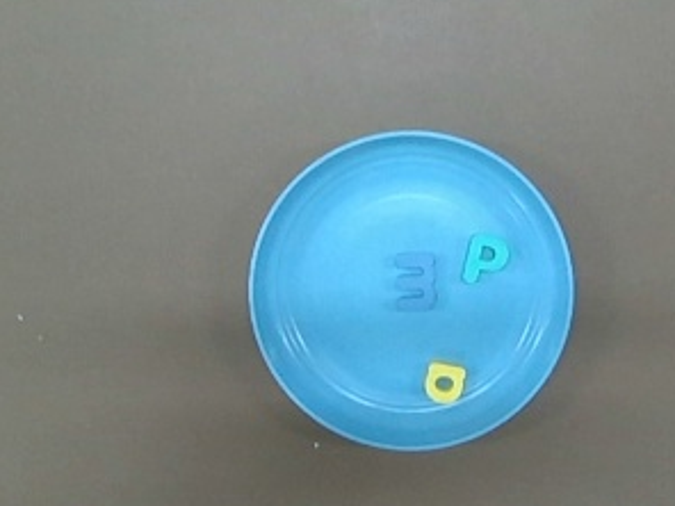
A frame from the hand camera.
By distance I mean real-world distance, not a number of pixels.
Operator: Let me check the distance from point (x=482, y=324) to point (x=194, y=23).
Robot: About 25.8 centimeters.
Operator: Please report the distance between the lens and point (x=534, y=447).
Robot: About 56.9 centimeters.
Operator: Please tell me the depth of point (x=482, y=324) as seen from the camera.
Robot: About 55.5 centimeters.
